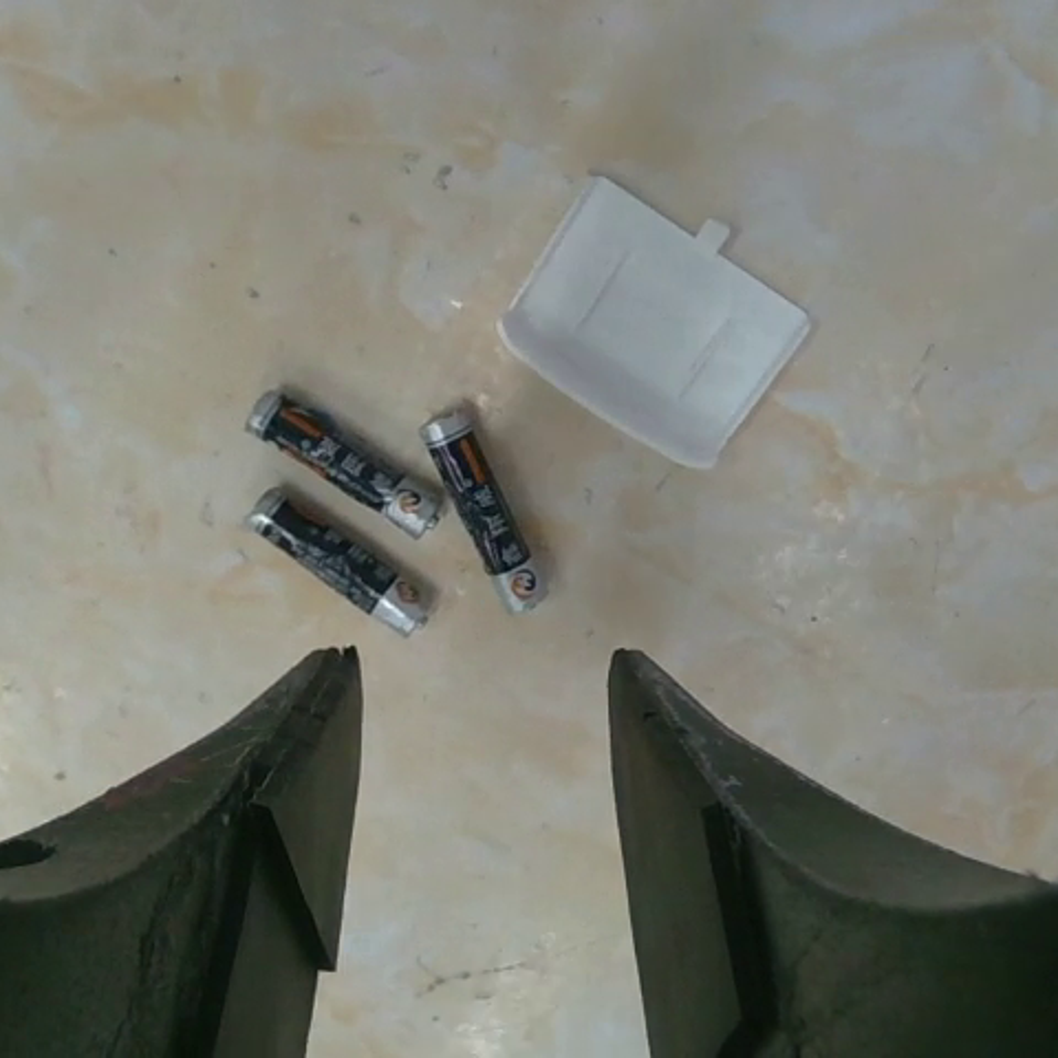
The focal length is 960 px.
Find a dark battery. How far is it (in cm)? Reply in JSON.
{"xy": [298, 428], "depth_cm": 19.0}
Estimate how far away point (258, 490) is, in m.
0.205
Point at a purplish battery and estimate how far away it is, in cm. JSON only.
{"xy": [311, 541], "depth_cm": 19.8}
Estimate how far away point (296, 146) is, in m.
0.180
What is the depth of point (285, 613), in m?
0.214
